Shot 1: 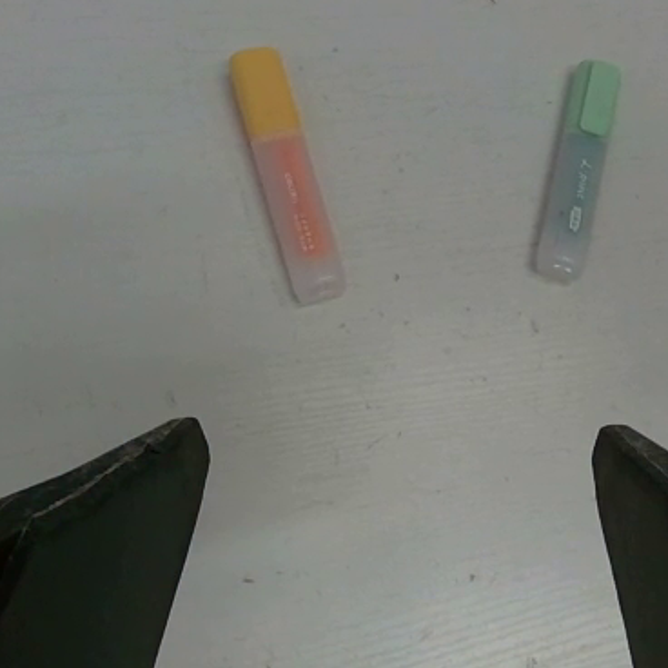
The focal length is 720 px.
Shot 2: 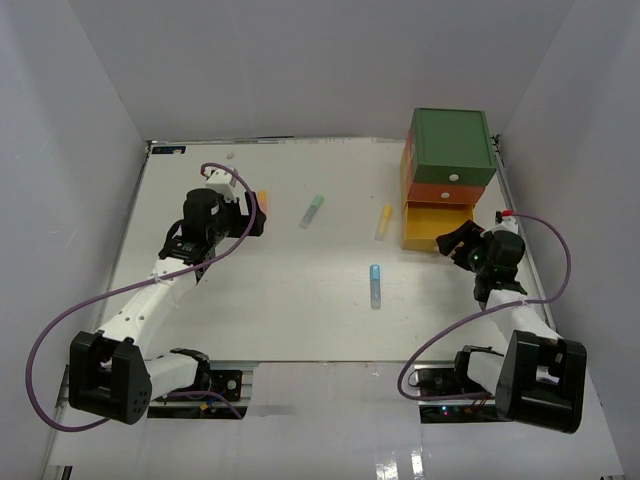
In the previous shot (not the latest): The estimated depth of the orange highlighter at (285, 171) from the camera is 12.3 inches.
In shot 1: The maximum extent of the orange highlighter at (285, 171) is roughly 4.6 inches.
